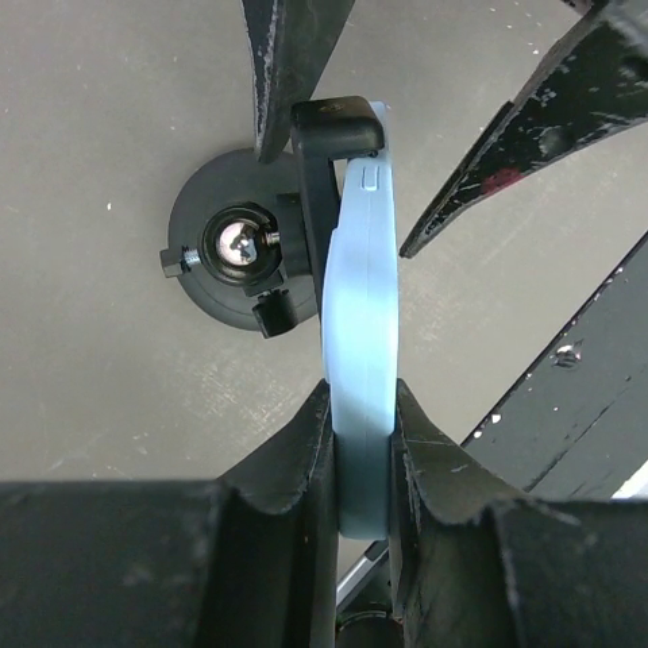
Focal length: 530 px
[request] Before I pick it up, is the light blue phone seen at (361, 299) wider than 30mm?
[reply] No.
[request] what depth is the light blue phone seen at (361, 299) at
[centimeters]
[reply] 9.3cm.
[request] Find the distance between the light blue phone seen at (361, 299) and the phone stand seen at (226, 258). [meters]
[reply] 0.083m.
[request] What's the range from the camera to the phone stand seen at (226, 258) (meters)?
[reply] 0.163m.
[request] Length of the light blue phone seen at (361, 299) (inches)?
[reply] 3.7in.
